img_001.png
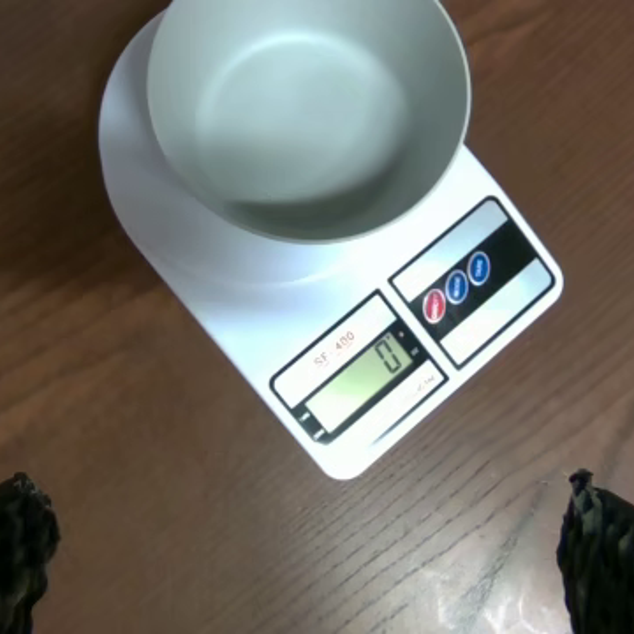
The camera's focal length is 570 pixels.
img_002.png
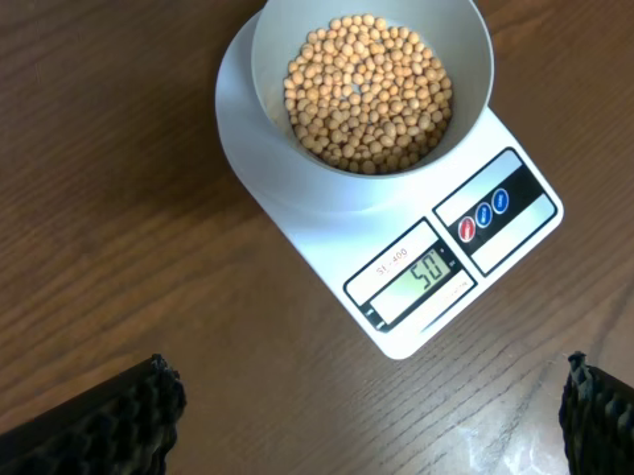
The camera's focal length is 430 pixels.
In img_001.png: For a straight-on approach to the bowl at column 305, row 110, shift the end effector 0.3 cm to the left and 4.3 cm up.
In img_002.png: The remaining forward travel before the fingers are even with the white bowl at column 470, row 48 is 17.5 cm.
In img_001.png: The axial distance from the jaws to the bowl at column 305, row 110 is 19.7 cm.
